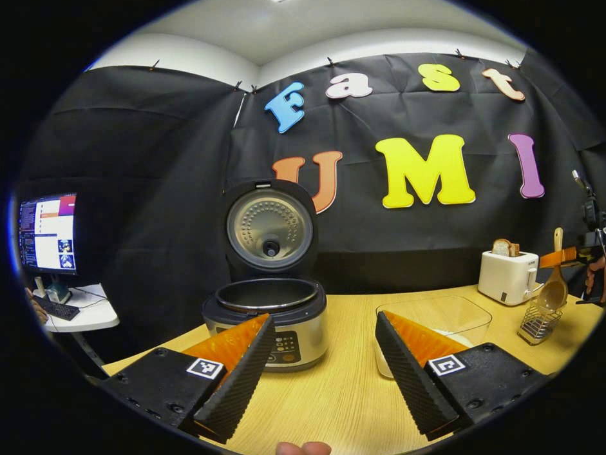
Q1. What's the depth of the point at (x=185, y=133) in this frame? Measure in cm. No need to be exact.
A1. 80 cm

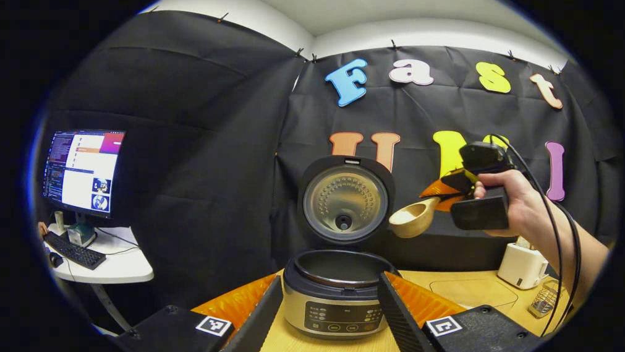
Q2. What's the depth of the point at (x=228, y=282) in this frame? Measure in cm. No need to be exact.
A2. 74 cm

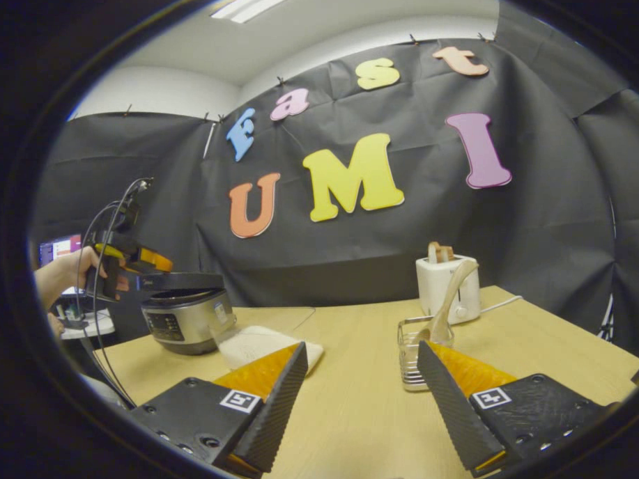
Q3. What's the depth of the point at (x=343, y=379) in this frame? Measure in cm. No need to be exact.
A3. 31 cm

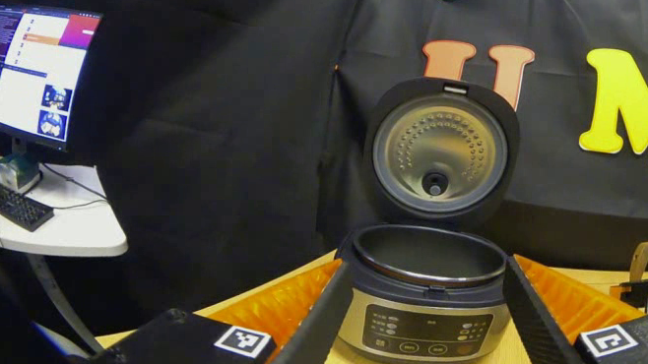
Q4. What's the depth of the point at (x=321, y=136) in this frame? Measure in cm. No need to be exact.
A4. 93 cm

